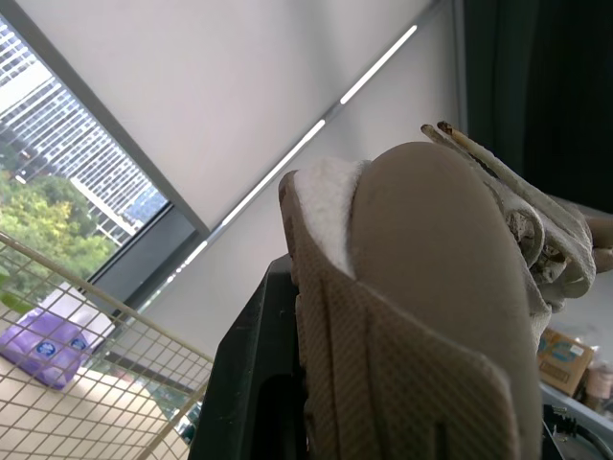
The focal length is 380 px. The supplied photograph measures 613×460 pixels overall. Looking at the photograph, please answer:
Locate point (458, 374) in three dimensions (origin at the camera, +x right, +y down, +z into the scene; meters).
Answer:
(0.022, 0.022, 0.056)

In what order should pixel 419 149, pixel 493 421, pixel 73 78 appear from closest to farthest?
pixel 493 421, pixel 419 149, pixel 73 78

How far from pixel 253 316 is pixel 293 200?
2.3cm

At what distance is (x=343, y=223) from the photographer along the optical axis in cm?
6.9

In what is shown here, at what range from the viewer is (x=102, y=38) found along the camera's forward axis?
80.9 cm

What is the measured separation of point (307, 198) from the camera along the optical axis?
0.072 m

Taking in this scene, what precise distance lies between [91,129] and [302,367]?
1149 mm

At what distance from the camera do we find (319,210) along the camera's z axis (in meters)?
0.070

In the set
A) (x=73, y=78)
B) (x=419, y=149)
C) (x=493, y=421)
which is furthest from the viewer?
(x=73, y=78)

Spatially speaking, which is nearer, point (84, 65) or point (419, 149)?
point (419, 149)

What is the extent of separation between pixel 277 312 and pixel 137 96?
0.979 m

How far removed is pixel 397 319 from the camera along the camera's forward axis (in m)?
0.061

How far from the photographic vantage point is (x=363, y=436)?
6.1 centimetres

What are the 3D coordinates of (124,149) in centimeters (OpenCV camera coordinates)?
(-45.3, -19.6, 92.6)

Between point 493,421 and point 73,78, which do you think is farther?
point 73,78

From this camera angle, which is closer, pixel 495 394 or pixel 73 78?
pixel 495 394

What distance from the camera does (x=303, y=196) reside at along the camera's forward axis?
0.237 feet

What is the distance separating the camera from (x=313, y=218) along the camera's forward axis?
6.8 centimetres

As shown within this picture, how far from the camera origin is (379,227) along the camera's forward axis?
68 millimetres

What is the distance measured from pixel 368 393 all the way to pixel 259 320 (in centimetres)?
2.2

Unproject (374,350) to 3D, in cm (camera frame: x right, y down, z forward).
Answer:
(1.1, 2.0, 6.1)

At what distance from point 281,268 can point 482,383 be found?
0.138 feet
